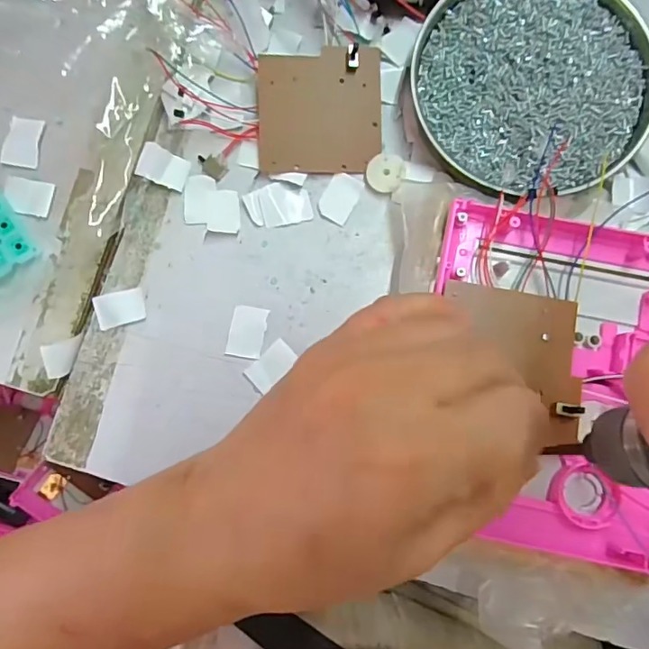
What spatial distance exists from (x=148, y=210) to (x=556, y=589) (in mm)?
301

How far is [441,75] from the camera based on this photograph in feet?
1.006

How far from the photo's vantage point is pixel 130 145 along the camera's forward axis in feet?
0.999

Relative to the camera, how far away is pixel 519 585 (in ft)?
0.842

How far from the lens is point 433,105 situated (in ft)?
0.992

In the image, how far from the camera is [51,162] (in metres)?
0.306

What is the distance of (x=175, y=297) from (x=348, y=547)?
0.205m

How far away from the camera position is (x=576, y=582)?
0.825 feet

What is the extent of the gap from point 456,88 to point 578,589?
279mm

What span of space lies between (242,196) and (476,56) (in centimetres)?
16.2

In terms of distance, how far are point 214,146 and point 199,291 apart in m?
0.088

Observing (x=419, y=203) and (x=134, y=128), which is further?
(x=134, y=128)

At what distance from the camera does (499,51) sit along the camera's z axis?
30.5 cm

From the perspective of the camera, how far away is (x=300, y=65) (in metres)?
0.307

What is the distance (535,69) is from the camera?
301mm

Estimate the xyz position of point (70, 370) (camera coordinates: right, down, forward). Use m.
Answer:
(-0.147, 0.026, 0.300)

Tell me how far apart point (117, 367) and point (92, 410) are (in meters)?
0.029

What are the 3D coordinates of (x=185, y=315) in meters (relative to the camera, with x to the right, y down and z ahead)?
(-0.082, -0.005, 0.304)

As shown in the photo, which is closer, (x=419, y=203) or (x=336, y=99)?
(x=419, y=203)

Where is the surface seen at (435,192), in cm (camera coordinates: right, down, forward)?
(6.1, -7.2, 28.2)

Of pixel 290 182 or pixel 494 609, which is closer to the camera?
pixel 494 609
